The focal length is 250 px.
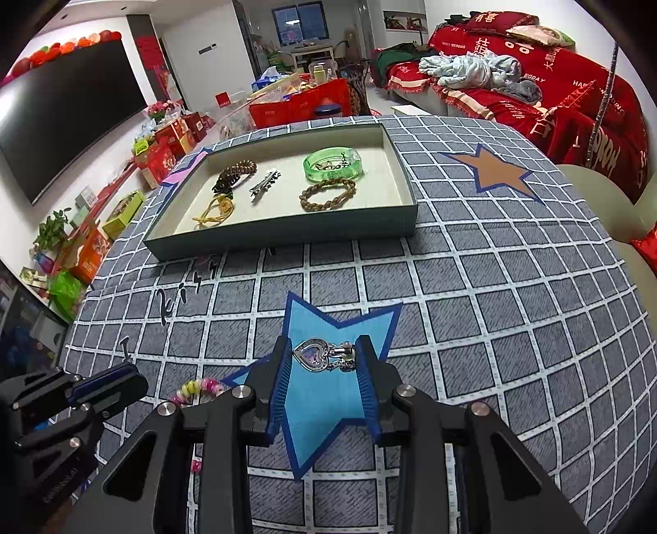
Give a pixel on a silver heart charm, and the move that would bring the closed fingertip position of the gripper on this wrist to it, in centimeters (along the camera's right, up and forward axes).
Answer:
[314, 354], offset (-0.5, -0.1, -0.6)

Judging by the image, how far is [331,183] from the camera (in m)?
0.271

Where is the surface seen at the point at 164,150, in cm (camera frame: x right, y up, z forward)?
(-148.3, 123.2, 181.8)

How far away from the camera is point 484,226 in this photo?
0.209m

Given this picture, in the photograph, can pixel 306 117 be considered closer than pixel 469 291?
No

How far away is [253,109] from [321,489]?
0.921 metres

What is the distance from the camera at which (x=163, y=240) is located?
22.9 centimetres

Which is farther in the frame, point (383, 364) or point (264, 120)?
point (264, 120)

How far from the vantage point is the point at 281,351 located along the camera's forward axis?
10.5 cm

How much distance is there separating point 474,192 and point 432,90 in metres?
1.552

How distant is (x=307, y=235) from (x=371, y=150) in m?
0.199

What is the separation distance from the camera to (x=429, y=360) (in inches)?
5.89

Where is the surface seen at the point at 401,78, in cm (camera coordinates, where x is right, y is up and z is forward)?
(67.6, 171.8, 155.1)

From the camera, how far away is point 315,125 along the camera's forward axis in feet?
1.394

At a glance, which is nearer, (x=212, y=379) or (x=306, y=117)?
(x=212, y=379)

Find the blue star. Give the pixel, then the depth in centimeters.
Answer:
(325, 394), 14.9 centimeters

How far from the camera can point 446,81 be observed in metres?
0.973

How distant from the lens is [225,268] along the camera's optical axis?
0.231 meters

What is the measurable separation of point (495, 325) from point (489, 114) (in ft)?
3.852
